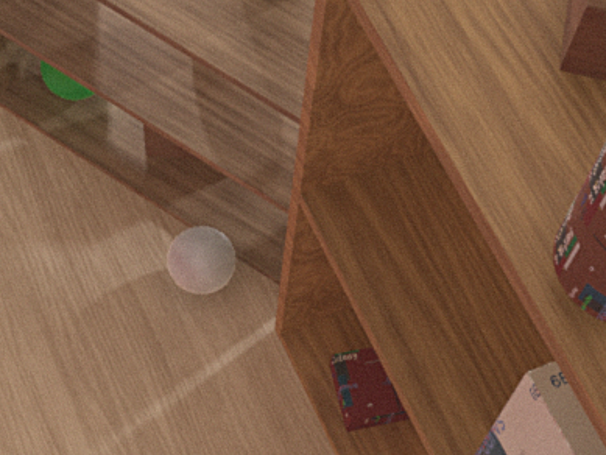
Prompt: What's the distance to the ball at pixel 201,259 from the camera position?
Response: 1.106 meters

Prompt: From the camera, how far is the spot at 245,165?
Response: 1.061 meters

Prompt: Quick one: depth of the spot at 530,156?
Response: 0.618 meters

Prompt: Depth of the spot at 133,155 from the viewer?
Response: 1.224 meters

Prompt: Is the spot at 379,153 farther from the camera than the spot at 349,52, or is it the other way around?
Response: the spot at 379,153

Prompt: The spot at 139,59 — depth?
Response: 1.112 meters

